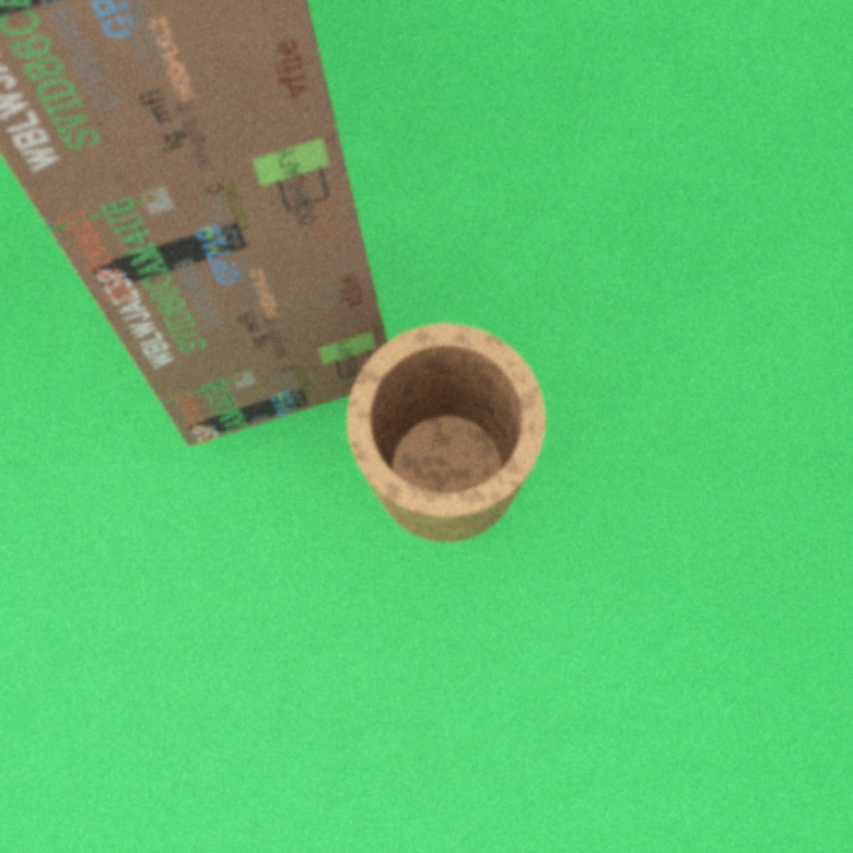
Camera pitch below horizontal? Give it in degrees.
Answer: Around 77°.
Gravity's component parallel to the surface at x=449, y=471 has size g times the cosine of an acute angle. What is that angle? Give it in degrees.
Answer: Around 90°.
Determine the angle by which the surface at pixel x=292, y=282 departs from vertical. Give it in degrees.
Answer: Around 12°.
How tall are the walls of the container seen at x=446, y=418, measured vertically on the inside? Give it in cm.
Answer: Around 6 cm.
